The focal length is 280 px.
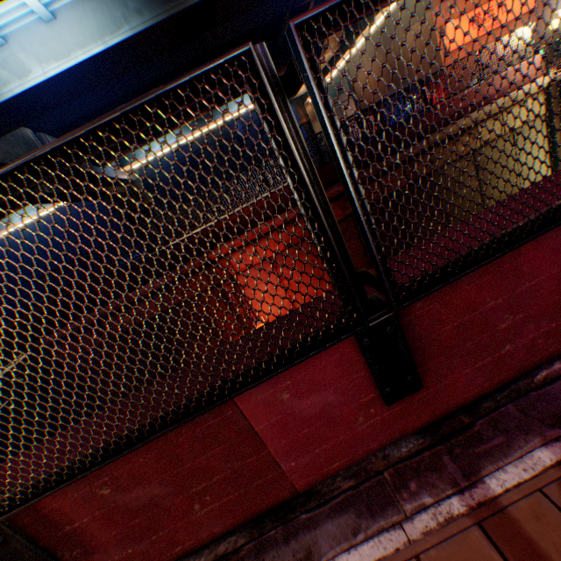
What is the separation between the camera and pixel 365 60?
2547 cm

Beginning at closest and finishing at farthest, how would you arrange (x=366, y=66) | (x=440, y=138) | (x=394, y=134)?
(x=394, y=134)
(x=440, y=138)
(x=366, y=66)

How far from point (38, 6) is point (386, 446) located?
13.9 meters

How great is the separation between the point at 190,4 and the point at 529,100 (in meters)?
14.1

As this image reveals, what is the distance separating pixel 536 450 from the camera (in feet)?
5.00

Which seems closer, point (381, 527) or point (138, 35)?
point (381, 527)

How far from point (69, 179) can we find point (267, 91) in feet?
2.42

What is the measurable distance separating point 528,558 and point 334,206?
1170 centimetres

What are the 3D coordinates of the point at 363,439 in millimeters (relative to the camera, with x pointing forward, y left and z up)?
(1800, -532, -1021)

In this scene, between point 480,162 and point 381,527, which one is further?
point 480,162

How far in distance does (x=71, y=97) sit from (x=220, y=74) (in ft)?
48.3

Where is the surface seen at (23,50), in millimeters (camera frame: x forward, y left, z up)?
(9266, 8498, 7601)

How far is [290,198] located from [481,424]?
1.80 metres

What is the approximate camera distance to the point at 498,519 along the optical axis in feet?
4.48

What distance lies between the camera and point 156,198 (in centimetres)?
4056

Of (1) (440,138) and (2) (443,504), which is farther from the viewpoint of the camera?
(1) (440,138)

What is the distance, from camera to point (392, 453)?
1.80m

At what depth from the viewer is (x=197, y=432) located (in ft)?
5.16

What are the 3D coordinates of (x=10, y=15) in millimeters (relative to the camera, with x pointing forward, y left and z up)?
(8656, 8345, 8183)

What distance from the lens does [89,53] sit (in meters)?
9.57

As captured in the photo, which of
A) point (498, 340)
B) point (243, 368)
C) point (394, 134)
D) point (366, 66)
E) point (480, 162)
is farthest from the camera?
point (366, 66)

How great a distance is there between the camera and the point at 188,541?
1808 millimetres

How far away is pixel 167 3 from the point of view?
952 cm
